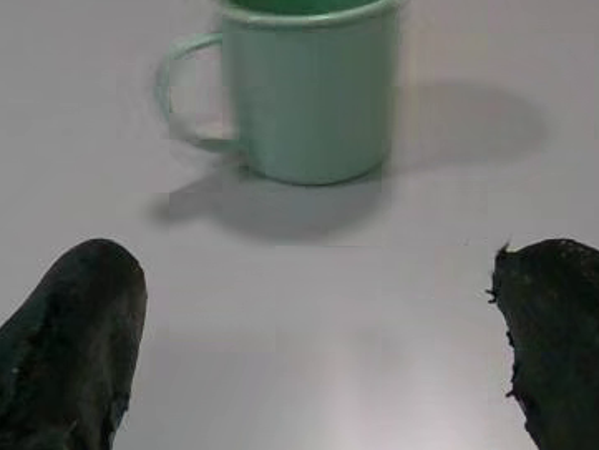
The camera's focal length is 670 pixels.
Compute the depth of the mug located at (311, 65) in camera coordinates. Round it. I'd estimate 26 cm.
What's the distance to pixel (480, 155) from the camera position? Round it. I'd say 30 cm.
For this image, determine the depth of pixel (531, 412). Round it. It's about 9 cm away.
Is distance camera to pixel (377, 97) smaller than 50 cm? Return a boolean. true
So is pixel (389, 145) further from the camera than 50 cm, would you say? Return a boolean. false
